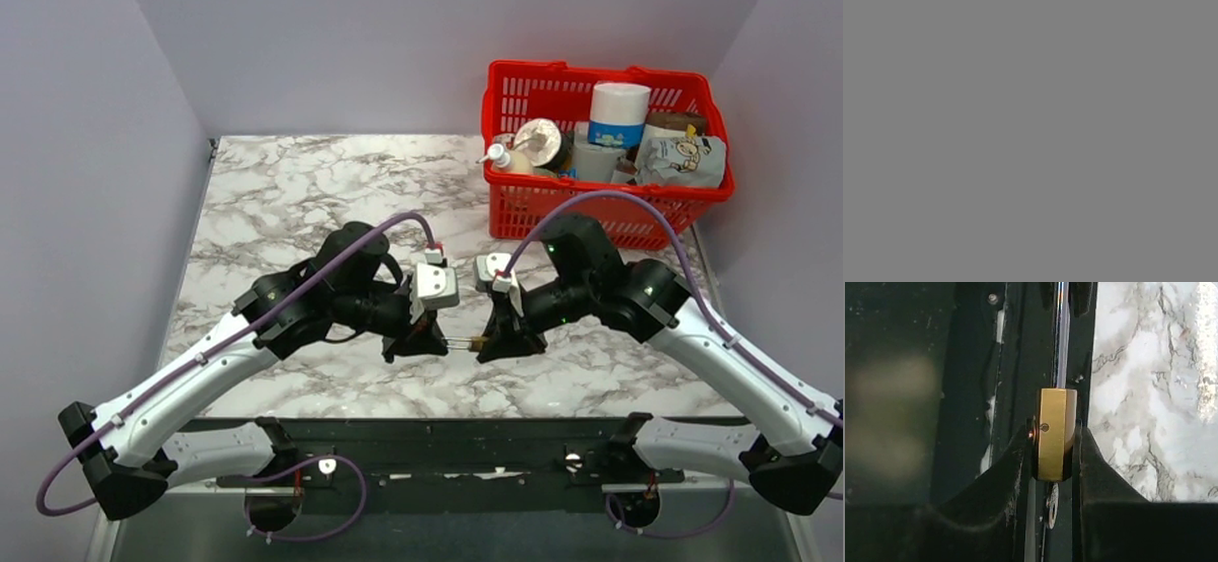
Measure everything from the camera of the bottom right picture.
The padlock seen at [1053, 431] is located 38 mm from the end effector's fingertips.
